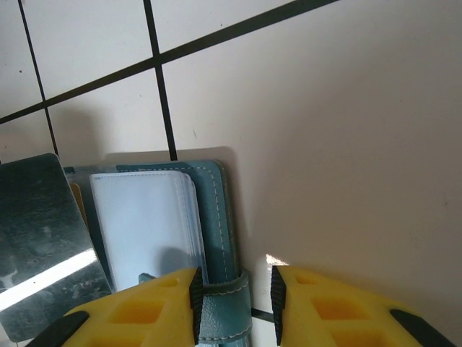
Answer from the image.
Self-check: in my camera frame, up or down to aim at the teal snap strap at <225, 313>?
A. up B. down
B. down
